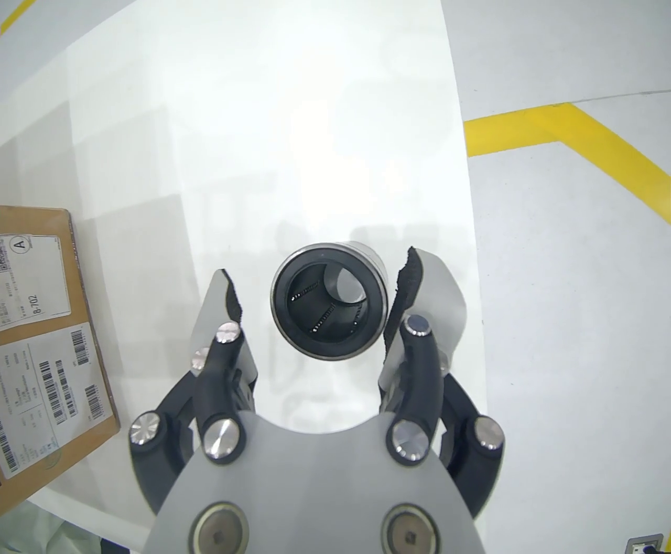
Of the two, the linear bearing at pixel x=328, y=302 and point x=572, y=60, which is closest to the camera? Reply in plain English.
The linear bearing at pixel x=328, y=302 sits closer.
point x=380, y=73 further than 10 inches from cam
No
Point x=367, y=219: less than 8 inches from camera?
Yes
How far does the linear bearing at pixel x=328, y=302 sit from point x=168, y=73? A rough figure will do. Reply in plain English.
My estimate is 9 inches.
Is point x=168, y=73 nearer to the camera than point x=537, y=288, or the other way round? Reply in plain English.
Point x=168, y=73 is closer to the camera.
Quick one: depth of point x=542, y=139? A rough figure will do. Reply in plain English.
Around 24 inches.
